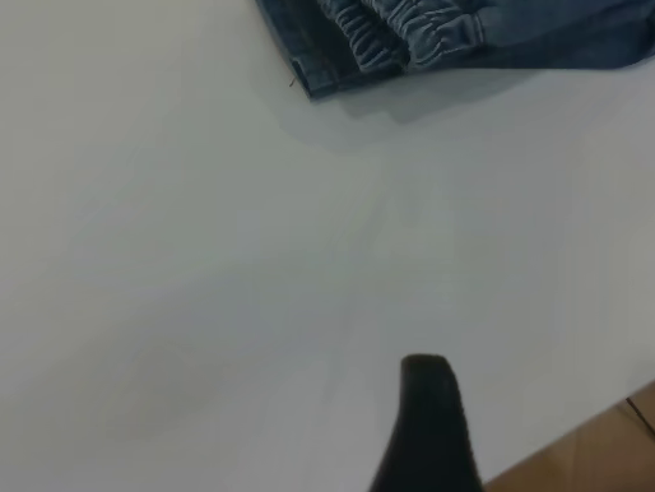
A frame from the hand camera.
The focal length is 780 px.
Operator: What depth would a depth sensor at the camera report for the spot at (92,288)?
Robot: Roughly 43.1 cm.
Operator: Distance from camera to the spot at (258,376): does it exceed 30 cm? Return a boolean.
Robot: True
Operator: how far away is the spot at (547,312) from the spot at (335,230)
Robot: Roughly 12.7 cm.
Operator: At what distance from the camera does the spot at (173,182) appear?
Robot: Roughly 45.9 cm.
Operator: How far is the spot at (547,312) from where the picture was taken?
Robot: Roughly 43.3 cm.
